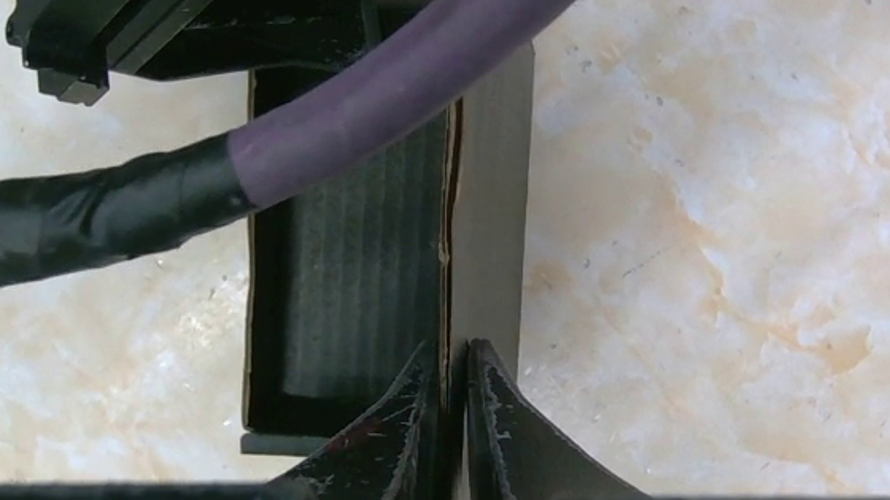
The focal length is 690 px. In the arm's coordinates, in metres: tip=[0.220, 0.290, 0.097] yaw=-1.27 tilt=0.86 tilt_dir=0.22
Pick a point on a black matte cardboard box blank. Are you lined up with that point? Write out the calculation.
Black matte cardboard box blank: at (388, 251)
Going straight down, the gripper lands at: (440, 318)
Gap right in the picture ~ -0.017 m
Gap up in the picture ~ 0.023 m
Picture right, in the arm's axes = (cos(yaw), sin(yaw)) = (cos(-1.27), sin(-1.27)) = (0.296, -0.955)
Picture up, in the arm's axes = (-sin(yaw), cos(yaw)) = (0.955, 0.296)
Move = gap right * picture right + gap up * picture up = -0.017 * (0.296, -0.955) + 0.023 * (0.955, 0.296) = (0.017, 0.023) m
Goal = tip + move = (0.220, 0.290) + (0.017, 0.023) = (0.237, 0.313) m
Distance to move = sqrt(0.017**2 + 0.023**2) = 0.029 m
Lined up (within 0.02 m)? 0.029 >= 0.02, so no
